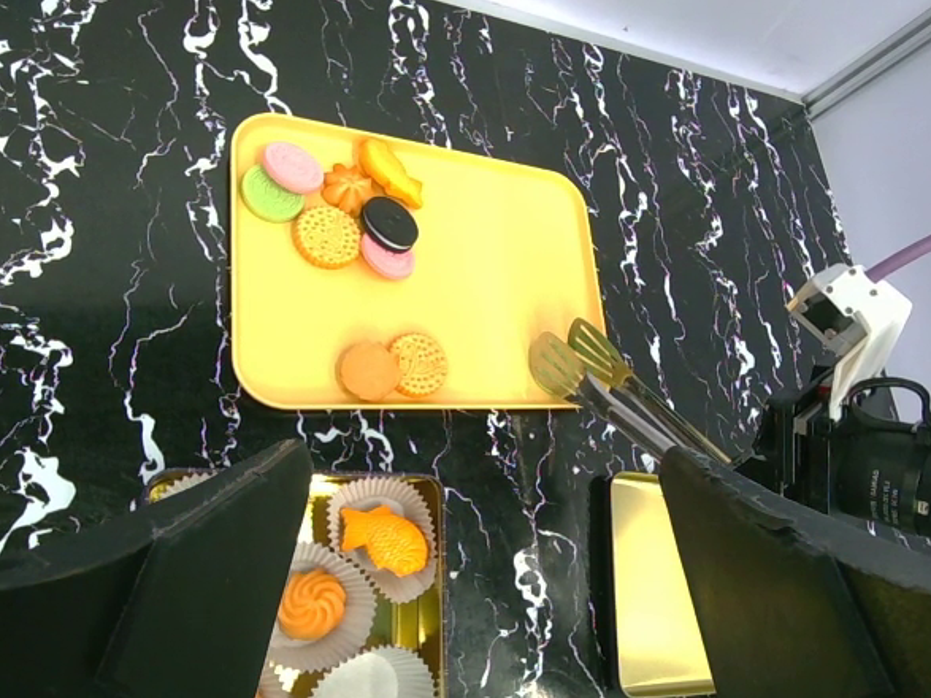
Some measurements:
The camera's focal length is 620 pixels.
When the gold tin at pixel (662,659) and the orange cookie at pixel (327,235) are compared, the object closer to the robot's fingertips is the orange cookie.
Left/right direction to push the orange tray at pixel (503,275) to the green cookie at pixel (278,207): left.
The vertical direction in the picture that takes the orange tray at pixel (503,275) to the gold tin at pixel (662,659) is down.
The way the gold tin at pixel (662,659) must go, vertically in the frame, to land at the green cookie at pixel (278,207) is up.
